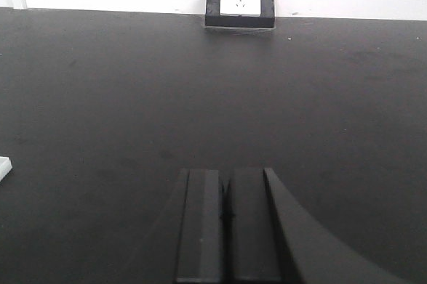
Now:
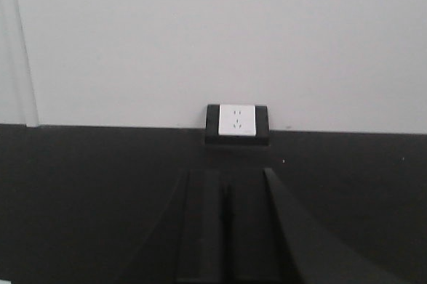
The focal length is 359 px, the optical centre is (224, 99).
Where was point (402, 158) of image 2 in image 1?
[416, 38]
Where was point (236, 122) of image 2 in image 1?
[239, 1]
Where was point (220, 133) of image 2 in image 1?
[222, 13]
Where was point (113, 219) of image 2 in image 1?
[107, 77]
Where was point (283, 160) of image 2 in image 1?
[289, 39]
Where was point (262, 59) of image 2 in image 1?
out of view
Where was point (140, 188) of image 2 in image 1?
[136, 56]
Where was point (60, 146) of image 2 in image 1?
[49, 23]
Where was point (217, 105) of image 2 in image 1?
out of view
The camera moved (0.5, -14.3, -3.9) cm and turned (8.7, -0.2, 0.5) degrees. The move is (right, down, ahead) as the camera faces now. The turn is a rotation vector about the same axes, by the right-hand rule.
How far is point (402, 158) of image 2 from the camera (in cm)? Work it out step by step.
In image 1: (416, 38)
Lens distortion: small
Without the rotation = (416, 38) rotated by (-8.7, 0.2, -0.5) degrees = (415, 91)
Parallax in y = 91 - 158 = -67 px
Pixels from centre = 91 - 99 = -8 px
Depth = (focal length · move down - pixels from centre · move ahead) / parallax = (359 · (-14.3) - (-8) · (-3.9)) / (-67) = (-5133.7 - 31.2) / (-67) = -5164.9 / (-67) = 77.1 cm
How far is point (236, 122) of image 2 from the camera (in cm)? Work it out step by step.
In image 1: (239, 1)
Lens distortion: small
Without the rotation = (239, 1) rotated by (-8.7, 0.2, -0.5) degrees = (239, 58)
Parallax in y = 58 - 122 = -64 px
Pixels from centre = 58 - 99 = -41 px
Depth = (focal length · move down - pixels from centre · move ahead) / parallax = (359 · (-14.3) - (-41) · (-3.9)) / (-64) = (-5133.7 - 159.9) / (-64) = -5293.6 / (-64) = 82.7 cm
